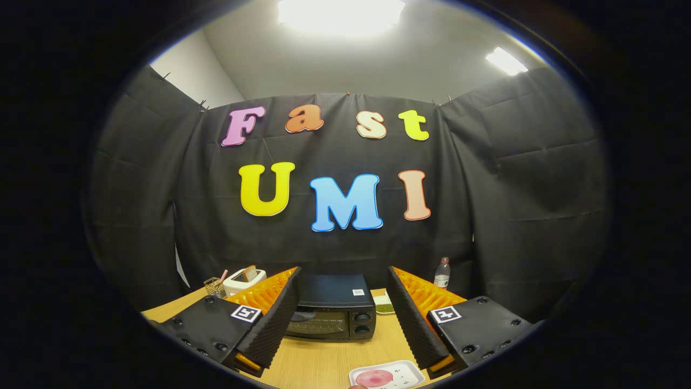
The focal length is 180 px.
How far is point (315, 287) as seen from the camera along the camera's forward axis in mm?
454

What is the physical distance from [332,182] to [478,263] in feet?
3.01

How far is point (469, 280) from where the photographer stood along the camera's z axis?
72.7 centimetres

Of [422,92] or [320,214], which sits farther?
[422,92]

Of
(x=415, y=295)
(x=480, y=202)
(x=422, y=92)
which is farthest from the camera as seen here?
(x=422, y=92)

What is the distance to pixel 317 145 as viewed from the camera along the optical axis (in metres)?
0.92

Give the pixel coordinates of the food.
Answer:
(373, 377)

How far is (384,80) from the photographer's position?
5.500 feet

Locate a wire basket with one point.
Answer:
(215, 287)

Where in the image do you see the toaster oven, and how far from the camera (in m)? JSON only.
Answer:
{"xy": [332, 313], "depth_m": 0.333}

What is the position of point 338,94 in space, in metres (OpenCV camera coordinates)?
(-0.083, -0.849, 1.015)

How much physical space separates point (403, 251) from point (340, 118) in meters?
0.95

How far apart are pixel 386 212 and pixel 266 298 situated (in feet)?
2.72

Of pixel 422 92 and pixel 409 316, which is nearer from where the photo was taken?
pixel 409 316

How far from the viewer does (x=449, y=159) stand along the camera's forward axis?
3.075 feet

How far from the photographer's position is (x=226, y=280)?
0.44 metres

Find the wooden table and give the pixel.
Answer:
(318, 364)

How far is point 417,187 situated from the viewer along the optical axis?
0.92 m

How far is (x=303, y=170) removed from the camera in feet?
2.91

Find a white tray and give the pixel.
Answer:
(402, 370)

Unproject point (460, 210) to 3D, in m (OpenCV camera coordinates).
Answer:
(0.617, 0.060, 0.857)

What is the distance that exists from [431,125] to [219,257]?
163.5 centimetres
